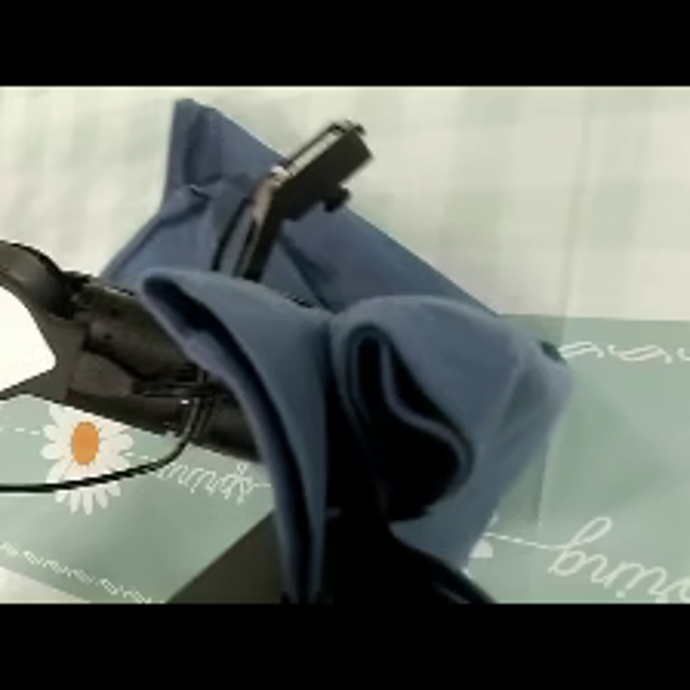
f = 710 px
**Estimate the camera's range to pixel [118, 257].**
60.9 cm.

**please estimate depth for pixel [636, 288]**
39.1 cm.

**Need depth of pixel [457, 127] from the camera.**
46.2 cm.

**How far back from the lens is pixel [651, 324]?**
38.4 cm.

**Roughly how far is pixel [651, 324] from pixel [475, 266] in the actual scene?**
10.9 cm.

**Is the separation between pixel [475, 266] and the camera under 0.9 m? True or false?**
True.

